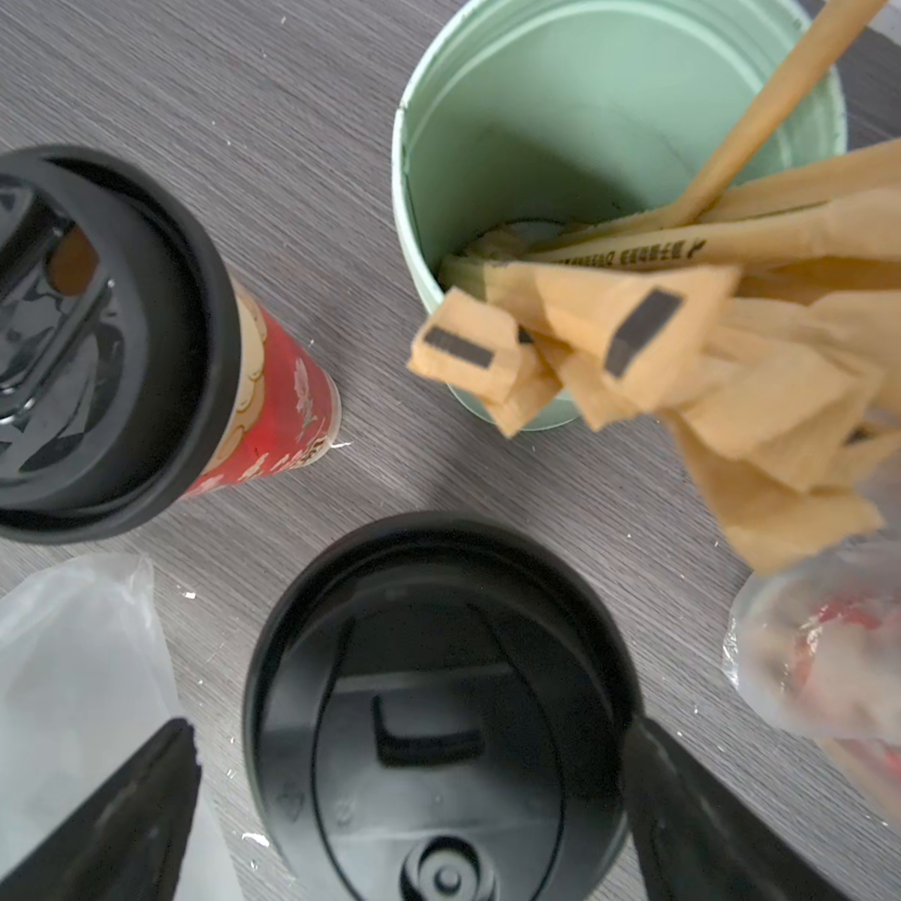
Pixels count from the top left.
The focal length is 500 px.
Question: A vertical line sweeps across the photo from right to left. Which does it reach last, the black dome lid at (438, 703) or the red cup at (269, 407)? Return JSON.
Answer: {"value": "the red cup"}

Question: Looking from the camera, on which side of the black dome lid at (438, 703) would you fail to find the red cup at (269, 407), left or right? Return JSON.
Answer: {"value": "right"}

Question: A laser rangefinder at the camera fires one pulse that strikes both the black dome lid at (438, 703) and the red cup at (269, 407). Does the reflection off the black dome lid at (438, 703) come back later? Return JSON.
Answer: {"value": "no"}

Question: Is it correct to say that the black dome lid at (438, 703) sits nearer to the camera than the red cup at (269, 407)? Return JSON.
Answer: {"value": "yes"}

